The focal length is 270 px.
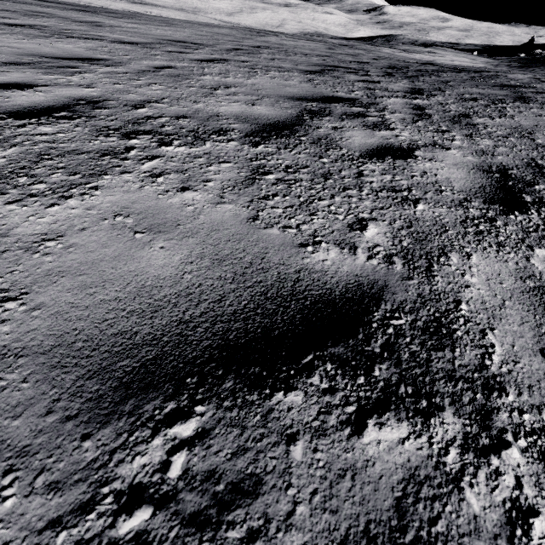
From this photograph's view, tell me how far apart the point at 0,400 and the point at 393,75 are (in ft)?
29.4

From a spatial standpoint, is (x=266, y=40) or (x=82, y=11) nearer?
(x=82, y=11)

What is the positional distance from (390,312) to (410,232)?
0.72 meters

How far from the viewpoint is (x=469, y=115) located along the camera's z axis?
4.11m

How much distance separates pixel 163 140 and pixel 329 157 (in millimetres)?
1442

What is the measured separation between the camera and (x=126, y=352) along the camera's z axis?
3.12 ft

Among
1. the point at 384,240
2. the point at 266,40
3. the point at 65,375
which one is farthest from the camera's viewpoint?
the point at 266,40

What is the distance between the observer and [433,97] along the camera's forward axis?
16.1 ft

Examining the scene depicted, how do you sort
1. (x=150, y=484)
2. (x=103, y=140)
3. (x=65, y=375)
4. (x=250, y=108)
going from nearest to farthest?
(x=150, y=484) < (x=65, y=375) < (x=103, y=140) < (x=250, y=108)

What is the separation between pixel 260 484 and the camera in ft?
2.39

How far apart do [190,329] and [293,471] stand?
577mm

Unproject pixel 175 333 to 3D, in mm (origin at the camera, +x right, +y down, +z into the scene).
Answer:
(-363, 229, 1024)

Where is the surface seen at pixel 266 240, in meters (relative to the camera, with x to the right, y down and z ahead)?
(-0.03, -0.17, 1.48)

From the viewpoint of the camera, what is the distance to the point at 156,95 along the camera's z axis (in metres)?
3.25

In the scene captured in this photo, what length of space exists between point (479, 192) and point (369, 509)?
7.90ft

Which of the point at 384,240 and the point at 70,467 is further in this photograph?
the point at 384,240

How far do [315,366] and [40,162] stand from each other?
2.21m

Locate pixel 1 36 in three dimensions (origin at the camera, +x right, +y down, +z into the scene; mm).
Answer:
(-4739, -4129, 4762)

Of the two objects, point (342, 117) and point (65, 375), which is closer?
point (65, 375)

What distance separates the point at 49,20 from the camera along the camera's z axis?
22.4 ft

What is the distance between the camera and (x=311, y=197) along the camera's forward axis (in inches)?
73.3

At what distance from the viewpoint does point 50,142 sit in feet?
6.80

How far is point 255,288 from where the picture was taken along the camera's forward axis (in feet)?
4.02
